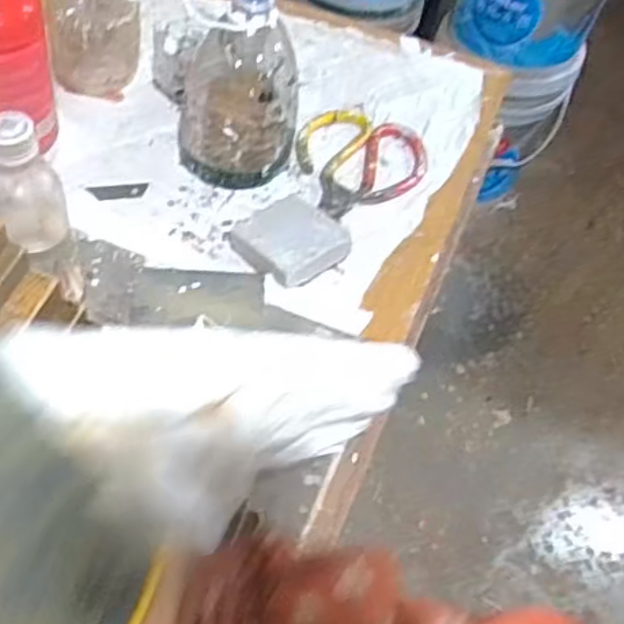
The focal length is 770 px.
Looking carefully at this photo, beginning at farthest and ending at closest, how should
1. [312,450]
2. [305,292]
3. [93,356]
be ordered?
[305,292] → [312,450] → [93,356]

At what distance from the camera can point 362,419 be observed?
38.0cm

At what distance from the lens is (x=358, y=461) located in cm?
56.5

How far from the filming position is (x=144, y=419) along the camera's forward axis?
27.9cm

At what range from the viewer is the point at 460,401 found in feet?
5.34

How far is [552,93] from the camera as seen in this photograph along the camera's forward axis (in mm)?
1777

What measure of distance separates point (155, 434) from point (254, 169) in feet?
1.40

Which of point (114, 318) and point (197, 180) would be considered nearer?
point (114, 318)

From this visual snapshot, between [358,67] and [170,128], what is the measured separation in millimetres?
218

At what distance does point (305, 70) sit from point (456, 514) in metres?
0.93

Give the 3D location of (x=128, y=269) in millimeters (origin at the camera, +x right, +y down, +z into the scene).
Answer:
(-144, -33, 593)

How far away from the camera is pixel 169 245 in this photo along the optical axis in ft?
2.10

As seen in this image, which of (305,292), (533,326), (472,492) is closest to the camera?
(305,292)

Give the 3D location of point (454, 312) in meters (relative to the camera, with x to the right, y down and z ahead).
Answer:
(0.298, 0.004, 1.746)

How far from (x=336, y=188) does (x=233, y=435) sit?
17.04 inches

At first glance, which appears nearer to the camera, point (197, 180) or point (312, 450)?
point (312, 450)

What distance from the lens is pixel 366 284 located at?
0.64 metres

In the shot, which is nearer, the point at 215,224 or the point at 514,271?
the point at 215,224

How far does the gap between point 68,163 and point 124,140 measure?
2.57 inches

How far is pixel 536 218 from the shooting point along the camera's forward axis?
6.497 ft

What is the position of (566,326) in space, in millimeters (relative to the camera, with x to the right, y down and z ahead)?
(537, 38, 1789)

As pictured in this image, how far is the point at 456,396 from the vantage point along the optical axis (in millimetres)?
1633

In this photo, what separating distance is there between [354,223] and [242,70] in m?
0.16
